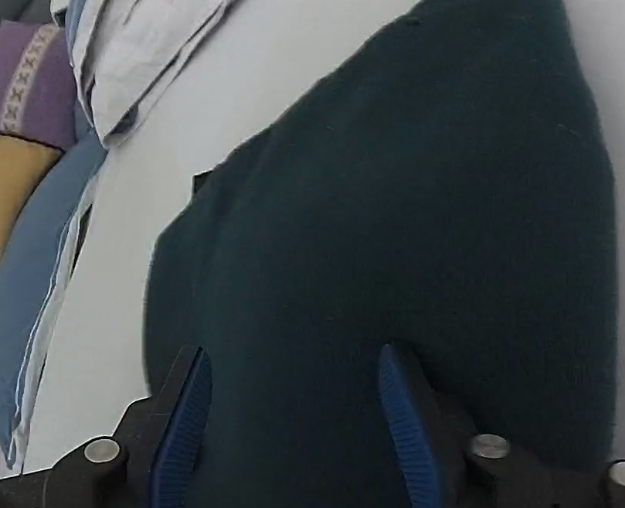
At which pixel can you see the purple cushion, and how far away, in cm? <23, 88>, 118 cm
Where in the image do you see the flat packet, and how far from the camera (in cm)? Not found
i need the depth for the spot at <599, 400>
In cm, please. No need to be exact. Number only. 11
